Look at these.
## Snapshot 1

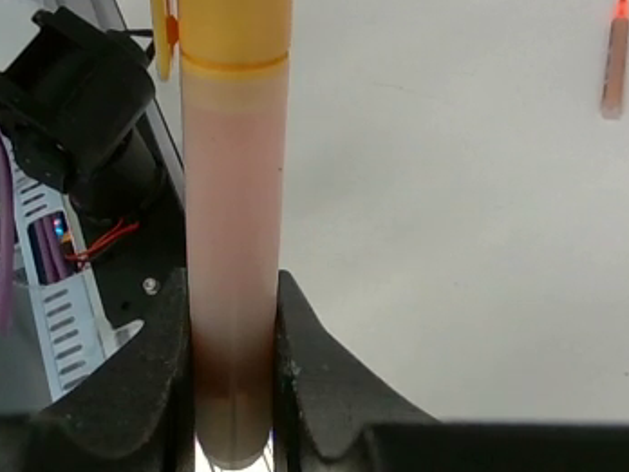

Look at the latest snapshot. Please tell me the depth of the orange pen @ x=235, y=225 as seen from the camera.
9.8 centimeters
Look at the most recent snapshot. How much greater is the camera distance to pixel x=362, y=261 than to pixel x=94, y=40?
6.8 centimeters
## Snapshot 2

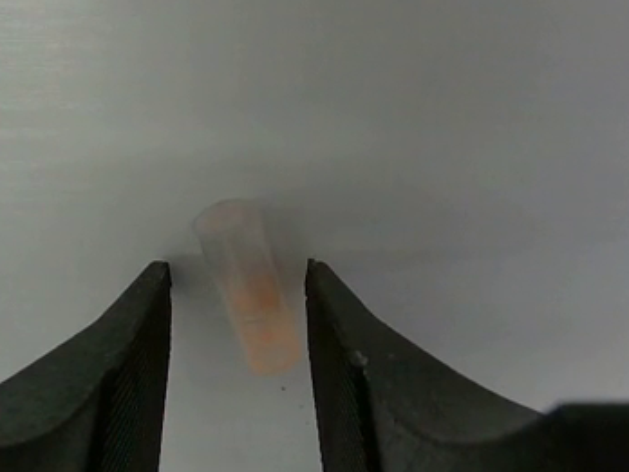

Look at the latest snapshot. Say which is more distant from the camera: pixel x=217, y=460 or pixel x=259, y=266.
pixel x=217, y=460
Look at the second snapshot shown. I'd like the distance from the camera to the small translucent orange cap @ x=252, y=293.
15.4 centimeters
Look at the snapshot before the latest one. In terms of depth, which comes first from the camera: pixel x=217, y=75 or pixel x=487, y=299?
pixel x=217, y=75
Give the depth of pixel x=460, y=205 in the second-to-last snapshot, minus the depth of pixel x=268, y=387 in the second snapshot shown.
28.8 centimeters
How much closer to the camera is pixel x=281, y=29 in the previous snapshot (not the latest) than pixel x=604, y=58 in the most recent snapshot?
5.1 centimeters
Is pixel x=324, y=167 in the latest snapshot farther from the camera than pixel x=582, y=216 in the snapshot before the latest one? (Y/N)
N
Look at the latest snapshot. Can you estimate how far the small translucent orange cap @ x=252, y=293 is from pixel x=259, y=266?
0.7 centimeters
